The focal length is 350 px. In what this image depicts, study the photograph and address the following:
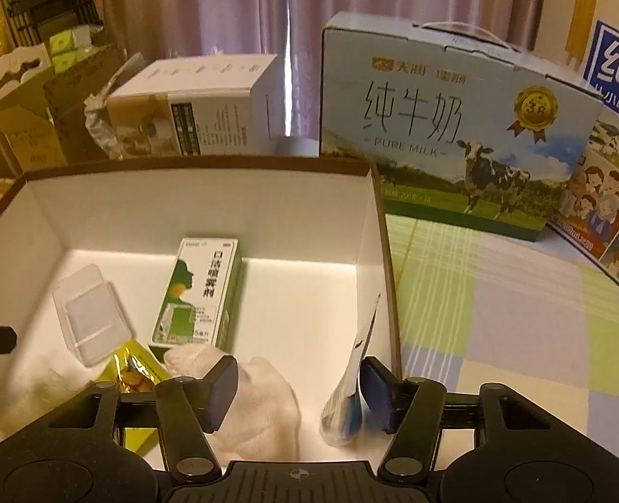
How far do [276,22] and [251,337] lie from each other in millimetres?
1224

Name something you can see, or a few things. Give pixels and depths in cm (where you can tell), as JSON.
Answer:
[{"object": "hand cream tube", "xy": [355, 378]}, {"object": "checked cloth", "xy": [514, 330], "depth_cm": 29.5}]

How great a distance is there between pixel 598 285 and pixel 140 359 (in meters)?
0.502

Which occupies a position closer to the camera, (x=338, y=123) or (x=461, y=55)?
(x=461, y=55)

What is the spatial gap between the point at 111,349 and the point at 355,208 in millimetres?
245

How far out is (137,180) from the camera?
280 millimetres

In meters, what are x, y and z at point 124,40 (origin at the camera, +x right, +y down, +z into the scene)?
(-0.849, -1.010, 1.292)

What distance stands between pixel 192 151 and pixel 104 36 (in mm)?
1070

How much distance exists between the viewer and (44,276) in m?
0.314

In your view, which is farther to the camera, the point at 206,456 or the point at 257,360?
the point at 257,360

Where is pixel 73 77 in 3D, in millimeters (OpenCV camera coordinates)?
(-693, -540, 801)

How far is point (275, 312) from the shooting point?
30.6cm

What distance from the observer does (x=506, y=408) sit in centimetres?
7.4

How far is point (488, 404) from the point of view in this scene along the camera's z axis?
0.243 feet

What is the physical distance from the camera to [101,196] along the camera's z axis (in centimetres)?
29.3

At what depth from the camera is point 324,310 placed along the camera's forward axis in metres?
0.309

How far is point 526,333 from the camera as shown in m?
0.292

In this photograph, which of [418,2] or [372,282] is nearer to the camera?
[372,282]
